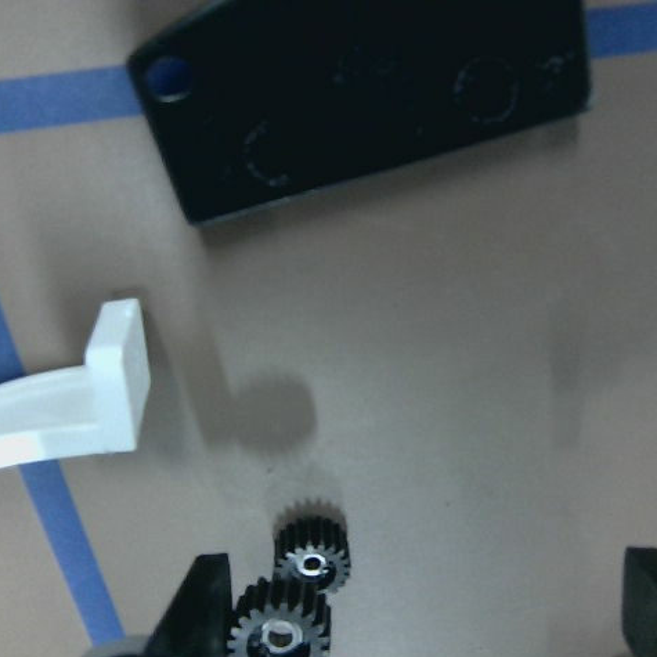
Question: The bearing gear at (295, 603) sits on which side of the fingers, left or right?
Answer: left

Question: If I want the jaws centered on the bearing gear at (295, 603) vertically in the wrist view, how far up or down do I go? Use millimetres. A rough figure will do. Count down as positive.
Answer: 13

